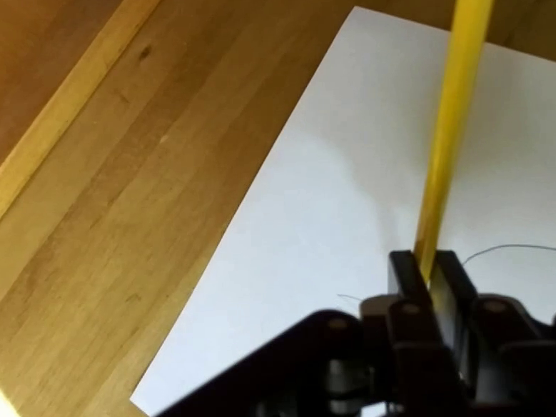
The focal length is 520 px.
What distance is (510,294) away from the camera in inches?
7.44

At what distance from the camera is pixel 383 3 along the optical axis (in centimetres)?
25.3

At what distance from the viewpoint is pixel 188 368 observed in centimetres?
24.4

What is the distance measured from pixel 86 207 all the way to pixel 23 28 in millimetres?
112

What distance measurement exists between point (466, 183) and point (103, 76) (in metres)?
0.223

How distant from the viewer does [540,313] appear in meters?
0.182

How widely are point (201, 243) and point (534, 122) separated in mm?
160

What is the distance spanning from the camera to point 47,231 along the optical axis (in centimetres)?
30.9

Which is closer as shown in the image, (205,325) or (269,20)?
(205,325)

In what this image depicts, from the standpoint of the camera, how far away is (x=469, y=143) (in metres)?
0.213

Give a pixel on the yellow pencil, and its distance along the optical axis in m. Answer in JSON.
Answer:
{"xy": [455, 96], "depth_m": 0.126}

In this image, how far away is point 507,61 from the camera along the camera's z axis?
0.708 ft

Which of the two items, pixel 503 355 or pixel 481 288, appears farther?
pixel 481 288

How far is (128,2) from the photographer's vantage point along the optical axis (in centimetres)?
31.1

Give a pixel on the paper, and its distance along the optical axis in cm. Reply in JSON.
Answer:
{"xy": [315, 203], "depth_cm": 23.9}

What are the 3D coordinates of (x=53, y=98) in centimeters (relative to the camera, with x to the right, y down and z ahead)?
(-12.5, -6.1, 31.1)

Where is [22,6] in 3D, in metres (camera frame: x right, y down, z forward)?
(-0.142, -0.113, 0.314)

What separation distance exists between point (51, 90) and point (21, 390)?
163mm

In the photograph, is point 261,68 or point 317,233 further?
point 261,68
